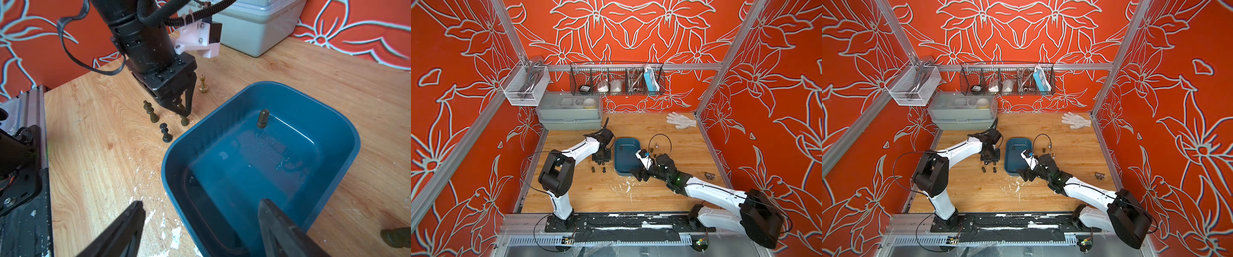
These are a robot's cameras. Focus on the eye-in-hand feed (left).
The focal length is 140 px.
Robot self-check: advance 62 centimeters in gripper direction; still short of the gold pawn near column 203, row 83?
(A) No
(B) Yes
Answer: (A)
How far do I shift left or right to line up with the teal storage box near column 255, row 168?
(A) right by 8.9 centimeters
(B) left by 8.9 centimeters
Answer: (A)
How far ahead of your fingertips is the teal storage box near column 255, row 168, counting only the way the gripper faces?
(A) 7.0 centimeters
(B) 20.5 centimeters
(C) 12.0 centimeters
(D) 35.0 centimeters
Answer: (C)
